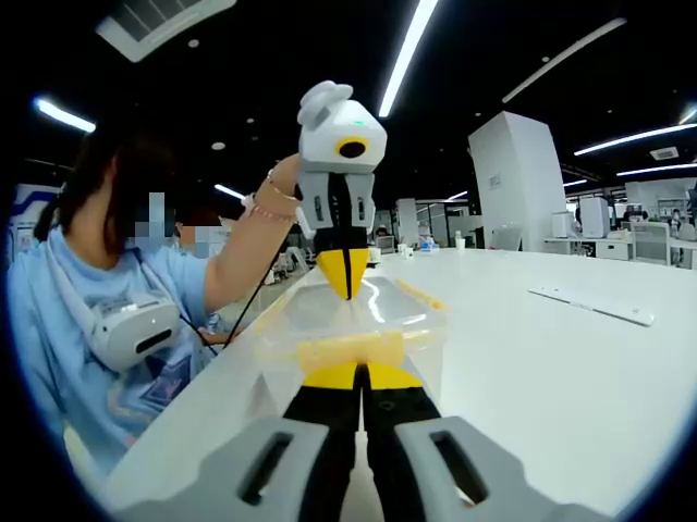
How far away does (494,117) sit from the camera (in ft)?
8.12

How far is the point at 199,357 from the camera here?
26.8cm

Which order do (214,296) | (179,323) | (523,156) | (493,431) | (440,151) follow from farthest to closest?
(440,151)
(523,156)
(214,296)
(179,323)
(493,431)

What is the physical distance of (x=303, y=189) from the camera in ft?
0.69

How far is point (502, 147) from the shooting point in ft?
8.26

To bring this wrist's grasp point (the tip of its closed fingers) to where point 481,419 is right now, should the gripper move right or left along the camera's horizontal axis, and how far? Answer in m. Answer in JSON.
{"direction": "right", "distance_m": 0.076}

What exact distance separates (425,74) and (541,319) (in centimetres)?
290.5

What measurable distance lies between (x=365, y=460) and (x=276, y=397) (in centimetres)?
7.4

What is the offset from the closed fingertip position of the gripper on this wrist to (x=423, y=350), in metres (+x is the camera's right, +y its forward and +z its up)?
(0.028, 0.007, 0.000)

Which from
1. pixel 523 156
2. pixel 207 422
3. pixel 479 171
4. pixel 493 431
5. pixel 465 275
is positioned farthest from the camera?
pixel 479 171

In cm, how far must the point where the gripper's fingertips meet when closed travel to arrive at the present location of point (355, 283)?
9.4

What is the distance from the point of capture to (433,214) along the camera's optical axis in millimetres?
5467

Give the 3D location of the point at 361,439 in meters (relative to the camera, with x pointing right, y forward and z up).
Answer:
(-0.001, 0.127, -0.124)

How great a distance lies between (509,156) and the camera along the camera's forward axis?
242.5cm

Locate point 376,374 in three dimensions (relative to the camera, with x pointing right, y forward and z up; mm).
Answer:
(7, 96, -50)

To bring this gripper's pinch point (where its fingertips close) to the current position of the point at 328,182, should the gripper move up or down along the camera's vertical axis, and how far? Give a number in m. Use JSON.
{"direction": "up", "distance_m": 0.136}

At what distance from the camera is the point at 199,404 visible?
5.89 inches

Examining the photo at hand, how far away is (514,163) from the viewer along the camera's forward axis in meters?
2.36

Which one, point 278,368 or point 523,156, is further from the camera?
point 523,156

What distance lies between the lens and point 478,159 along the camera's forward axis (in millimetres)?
3207

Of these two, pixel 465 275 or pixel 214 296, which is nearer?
pixel 214 296

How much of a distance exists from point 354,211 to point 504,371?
218 millimetres

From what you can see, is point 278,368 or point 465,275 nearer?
point 278,368

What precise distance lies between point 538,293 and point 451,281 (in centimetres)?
27.8

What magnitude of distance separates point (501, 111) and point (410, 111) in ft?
4.67

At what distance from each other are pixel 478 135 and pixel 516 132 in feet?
2.78

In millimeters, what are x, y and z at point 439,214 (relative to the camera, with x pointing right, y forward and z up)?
(1948, 5445, 1232)
